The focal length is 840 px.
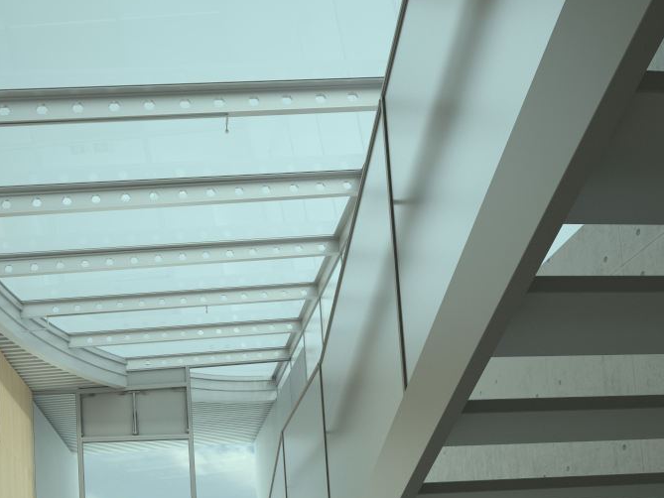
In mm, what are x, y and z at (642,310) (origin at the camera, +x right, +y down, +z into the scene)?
(747, 145, 2105)

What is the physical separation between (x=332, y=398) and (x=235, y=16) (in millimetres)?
4295

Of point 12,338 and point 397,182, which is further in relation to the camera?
point 12,338

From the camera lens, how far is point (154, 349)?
15.3m

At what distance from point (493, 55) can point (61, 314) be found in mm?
11172

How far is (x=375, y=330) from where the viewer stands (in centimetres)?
300

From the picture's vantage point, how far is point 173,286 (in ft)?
40.9

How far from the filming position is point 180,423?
15.4m

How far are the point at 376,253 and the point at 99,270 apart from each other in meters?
8.47

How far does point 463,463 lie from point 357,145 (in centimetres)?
402

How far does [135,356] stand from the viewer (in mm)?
15588

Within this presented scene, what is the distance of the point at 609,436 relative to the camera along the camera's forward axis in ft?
9.21

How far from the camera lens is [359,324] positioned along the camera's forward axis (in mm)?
3247

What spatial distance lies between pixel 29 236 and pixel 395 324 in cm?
844

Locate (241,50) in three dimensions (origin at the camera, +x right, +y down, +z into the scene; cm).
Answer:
(-74, -153, 770)

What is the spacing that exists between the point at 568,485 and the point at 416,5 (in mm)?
1521

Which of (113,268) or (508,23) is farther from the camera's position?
(113,268)

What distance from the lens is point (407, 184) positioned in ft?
8.74

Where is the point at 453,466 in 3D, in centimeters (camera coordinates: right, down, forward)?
(100, 171, 674)

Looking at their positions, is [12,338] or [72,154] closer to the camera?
[72,154]

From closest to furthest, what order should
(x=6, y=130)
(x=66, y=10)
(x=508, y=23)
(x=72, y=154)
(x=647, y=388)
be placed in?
1. (x=508, y=23)
2. (x=647, y=388)
3. (x=66, y=10)
4. (x=6, y=130)
5. (x=72, y=154)

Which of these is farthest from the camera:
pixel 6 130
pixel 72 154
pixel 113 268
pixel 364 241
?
pixel 113 268

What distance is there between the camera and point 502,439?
8.93 feet
